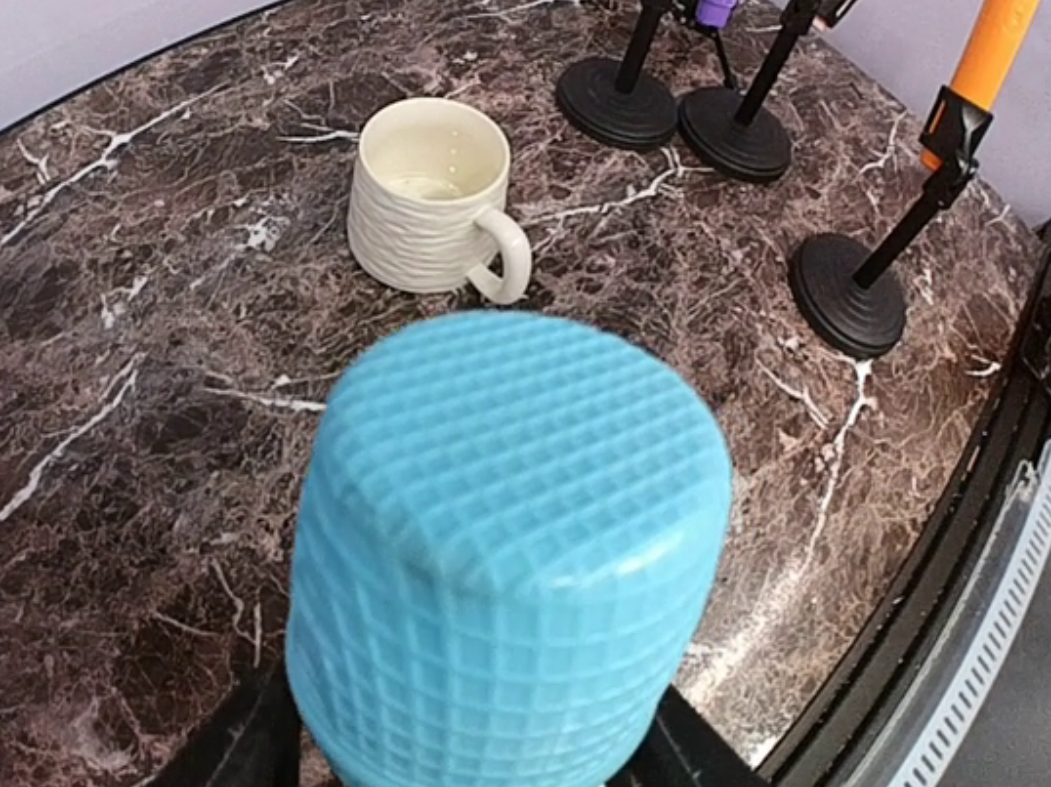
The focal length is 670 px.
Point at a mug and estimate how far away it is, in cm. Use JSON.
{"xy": [426, 223], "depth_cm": 37.0}
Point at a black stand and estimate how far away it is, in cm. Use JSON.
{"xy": [848, 295], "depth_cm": 44.1}
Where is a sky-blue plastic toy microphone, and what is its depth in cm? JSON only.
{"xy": [514, 510], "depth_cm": 5.0}
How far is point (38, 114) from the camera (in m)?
0.496
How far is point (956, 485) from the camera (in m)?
0.392
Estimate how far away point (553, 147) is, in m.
0.510
